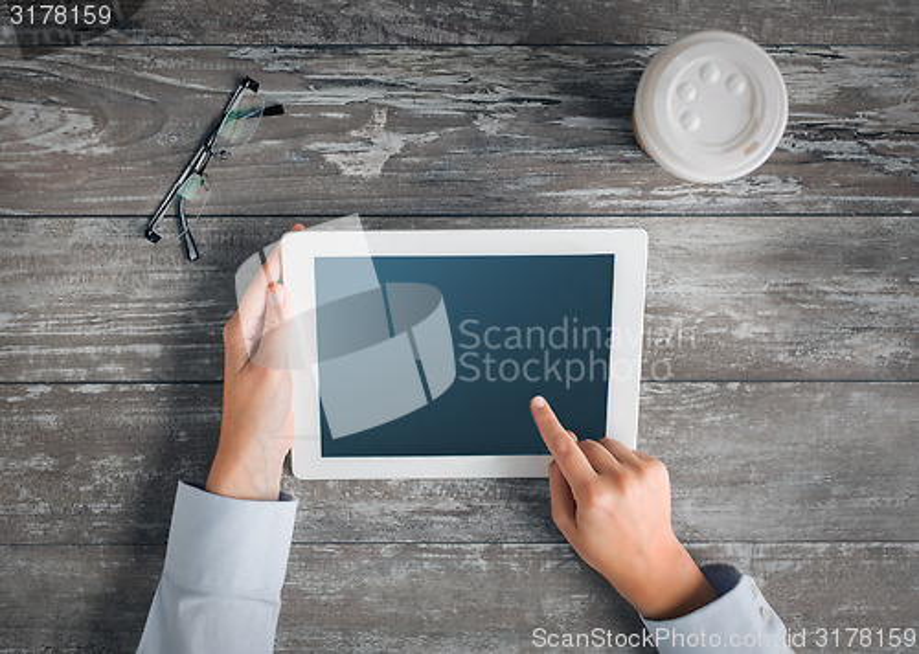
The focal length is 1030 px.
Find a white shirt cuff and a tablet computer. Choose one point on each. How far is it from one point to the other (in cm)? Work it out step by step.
White shirt cuff: pixel (228, 542), depth ≈ 67.7 cm
Tablet computer: pixel (458, 348), depth ≈ 68.5 cm
Gap across the image ≈ 19.9 cm
Depth gap = 68.5 - 67.7 = 0.8 cm
Distance = sqrt(gap across the image^2 + depth gap^2) = sqrt(19.9^2 + 0.8^2) = 19.9 cm
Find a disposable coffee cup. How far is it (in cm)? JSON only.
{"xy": [710, 107], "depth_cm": 63.7}
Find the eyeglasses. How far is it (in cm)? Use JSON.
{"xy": [217, 147], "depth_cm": 68.3}
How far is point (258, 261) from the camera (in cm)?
69.1
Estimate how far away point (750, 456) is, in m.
0.72
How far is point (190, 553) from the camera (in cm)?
67.8
